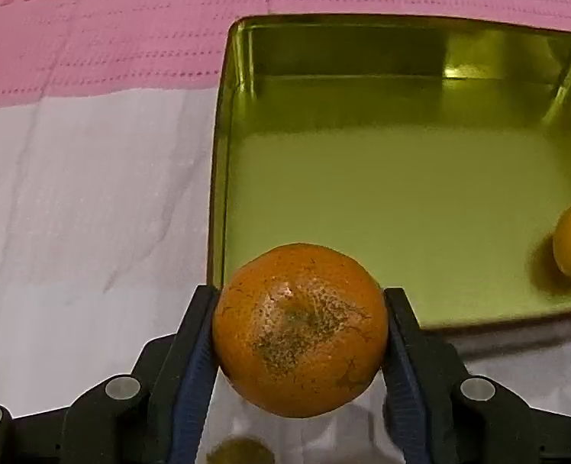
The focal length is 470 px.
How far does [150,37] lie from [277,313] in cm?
27.2

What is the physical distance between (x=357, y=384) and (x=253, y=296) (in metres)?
0.030

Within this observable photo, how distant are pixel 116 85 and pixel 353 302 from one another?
245 millimetres

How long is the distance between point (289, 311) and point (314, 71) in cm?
21.1

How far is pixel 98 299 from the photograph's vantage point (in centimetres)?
21.1

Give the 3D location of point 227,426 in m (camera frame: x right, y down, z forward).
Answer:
(-0.024, 0.082, 0.184)

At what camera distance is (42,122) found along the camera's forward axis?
0.267 meters

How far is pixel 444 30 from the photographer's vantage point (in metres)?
0.246

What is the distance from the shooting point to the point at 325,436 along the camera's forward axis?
0.182 metres

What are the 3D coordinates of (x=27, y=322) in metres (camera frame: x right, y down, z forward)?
(-0.125, 0.047, 0.203)

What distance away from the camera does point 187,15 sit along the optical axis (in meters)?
0.314

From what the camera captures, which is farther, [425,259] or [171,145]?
[171,145]

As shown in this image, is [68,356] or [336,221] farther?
[336,221]

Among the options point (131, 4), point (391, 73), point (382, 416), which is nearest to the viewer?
point (382, 416)

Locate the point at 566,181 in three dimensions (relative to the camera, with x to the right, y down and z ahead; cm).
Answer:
(16.8, -2.6, 24.4)

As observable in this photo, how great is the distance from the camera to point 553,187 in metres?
0.242

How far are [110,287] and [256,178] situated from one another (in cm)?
9.4

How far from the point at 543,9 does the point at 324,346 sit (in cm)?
37.8

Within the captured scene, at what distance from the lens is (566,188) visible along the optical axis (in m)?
0.241

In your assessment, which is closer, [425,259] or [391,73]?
[425,259]

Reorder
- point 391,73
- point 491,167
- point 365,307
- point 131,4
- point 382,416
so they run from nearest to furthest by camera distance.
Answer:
point 365,307 → point 382,416 → point 491,167 → point 391,73 → point 131,4

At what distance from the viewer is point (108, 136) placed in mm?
259

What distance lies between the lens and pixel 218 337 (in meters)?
0.105
